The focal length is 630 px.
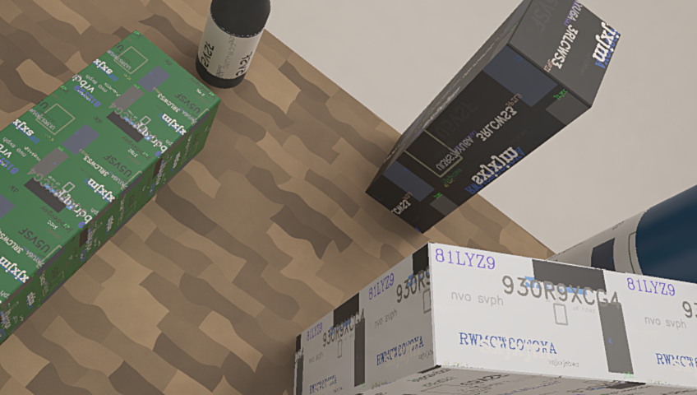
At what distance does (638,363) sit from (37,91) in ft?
1.41

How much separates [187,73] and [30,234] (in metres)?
0.15

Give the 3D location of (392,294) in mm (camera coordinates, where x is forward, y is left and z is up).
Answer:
(315, -22, -48)

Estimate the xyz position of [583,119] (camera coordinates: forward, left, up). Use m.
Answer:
(1.907, -0.708, 0.234)

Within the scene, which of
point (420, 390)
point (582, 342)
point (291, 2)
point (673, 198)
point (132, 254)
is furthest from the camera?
point (291, 2)

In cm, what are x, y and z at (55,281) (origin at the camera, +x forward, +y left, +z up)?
(39.6, 18.3, -5.3)

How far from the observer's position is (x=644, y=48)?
2.17 metres

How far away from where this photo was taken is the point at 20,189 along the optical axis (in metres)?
0.36

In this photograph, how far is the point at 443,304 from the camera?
0.28 meters

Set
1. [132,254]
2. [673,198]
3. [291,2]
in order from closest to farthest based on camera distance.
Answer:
[673,198] → [132,254] → [291,2]

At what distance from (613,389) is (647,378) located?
2.0cm

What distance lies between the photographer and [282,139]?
0.52 metres

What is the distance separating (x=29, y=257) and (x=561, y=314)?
0.920ft

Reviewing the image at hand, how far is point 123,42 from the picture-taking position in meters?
0.42

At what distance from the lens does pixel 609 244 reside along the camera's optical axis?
0.43 m

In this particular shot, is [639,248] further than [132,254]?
No

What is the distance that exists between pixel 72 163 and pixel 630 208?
5.756 feet

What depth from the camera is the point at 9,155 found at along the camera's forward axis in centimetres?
36.4

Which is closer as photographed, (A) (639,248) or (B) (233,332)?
(A) (639,248)

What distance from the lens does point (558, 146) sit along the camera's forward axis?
1823 millimetres

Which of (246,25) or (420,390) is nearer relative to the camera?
(420,390)

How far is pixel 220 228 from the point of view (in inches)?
18.64

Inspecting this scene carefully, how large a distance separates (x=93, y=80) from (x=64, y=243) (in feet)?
0.36
